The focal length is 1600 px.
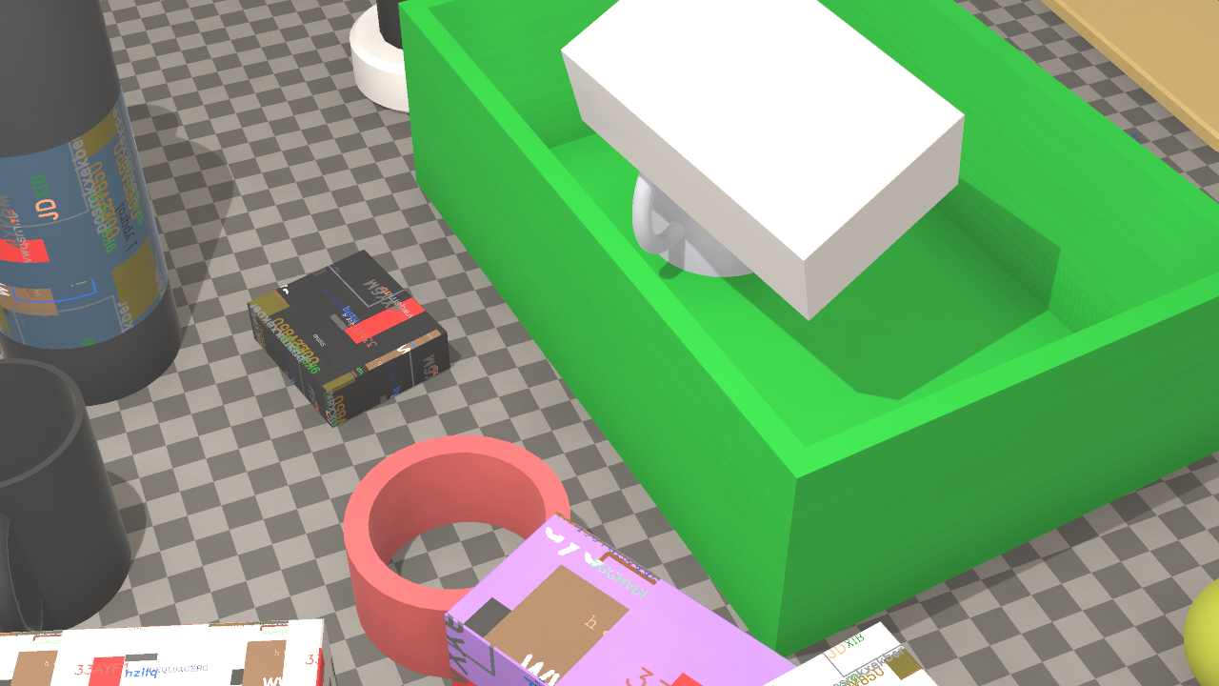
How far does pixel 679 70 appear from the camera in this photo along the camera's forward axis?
28.83 inches

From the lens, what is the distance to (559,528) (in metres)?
0.634

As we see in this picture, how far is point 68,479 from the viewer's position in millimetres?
658

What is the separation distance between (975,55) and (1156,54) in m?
0.236

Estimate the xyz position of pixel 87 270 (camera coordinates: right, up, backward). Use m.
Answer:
(-0.243, 0.034, -0.746)

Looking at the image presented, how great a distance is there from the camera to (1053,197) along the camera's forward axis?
0.814 m

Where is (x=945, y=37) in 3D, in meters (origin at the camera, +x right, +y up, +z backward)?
(0.178, 0.162, -0.849)

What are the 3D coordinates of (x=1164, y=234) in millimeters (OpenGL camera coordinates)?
(259, 51, -750)

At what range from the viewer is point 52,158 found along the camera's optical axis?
0.701m

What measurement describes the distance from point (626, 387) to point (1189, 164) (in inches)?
16.27

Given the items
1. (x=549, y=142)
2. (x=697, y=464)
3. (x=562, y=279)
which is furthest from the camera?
(x=549, y=142)

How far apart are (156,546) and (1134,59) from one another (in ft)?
2.157

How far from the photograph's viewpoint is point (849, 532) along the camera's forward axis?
0.653 meters

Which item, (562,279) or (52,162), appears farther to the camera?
(562,279)

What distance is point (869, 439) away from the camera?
24.52 inches

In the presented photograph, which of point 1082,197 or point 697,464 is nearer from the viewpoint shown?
point 697,464

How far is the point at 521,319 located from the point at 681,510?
6.49 inches

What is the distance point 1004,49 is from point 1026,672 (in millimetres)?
320

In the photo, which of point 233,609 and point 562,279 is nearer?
point 233,609

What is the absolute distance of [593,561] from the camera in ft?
2.042

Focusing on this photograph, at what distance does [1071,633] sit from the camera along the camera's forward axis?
2.307 ft

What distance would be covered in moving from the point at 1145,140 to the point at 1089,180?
0.202 metres

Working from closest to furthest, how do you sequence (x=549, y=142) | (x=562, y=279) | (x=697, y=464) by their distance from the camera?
(x=697, y=464)
(x=562, y=279)
(x=549, y=142)
